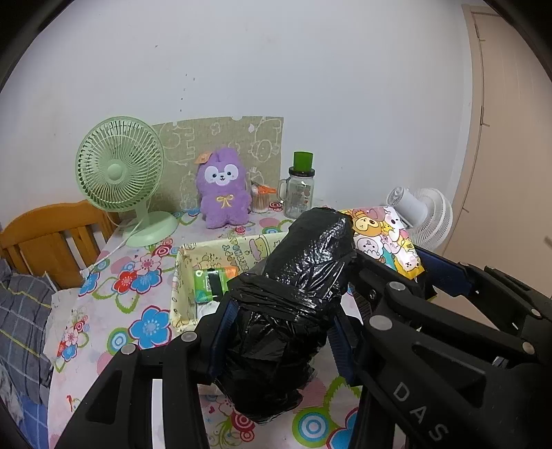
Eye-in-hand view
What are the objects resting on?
A table with a floral covering

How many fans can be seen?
There are two fans in view.

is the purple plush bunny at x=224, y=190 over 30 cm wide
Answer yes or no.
No

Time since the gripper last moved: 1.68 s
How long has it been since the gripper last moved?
It has been 1.68 s since the gripper last moved.

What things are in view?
Fans, a purple plush toy, a clear jar, a printed box, a black plastic bundle, a wooden chair

